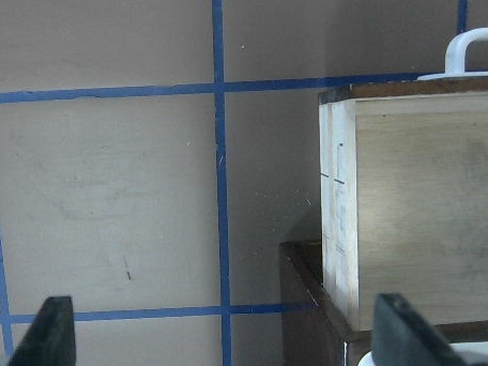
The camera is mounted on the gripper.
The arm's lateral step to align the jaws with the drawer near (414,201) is 6.3 in to the right.
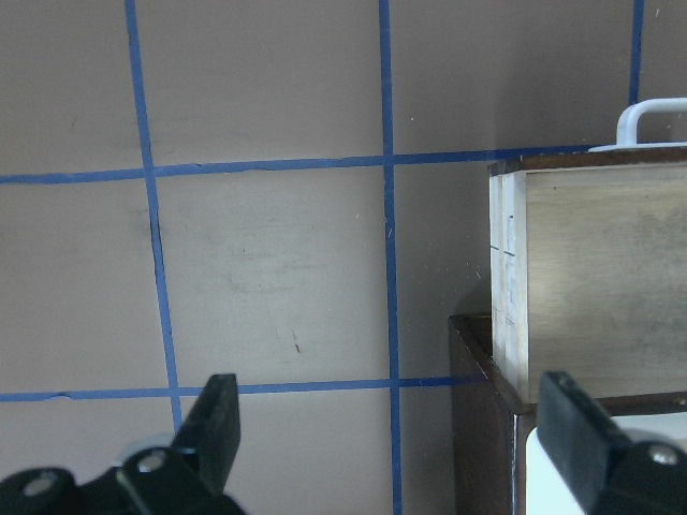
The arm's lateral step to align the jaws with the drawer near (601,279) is 6.9 in to the right.
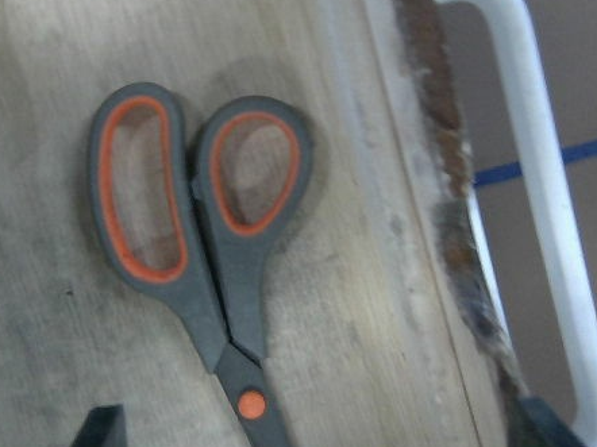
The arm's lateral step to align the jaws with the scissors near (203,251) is 1.4 in to the left.
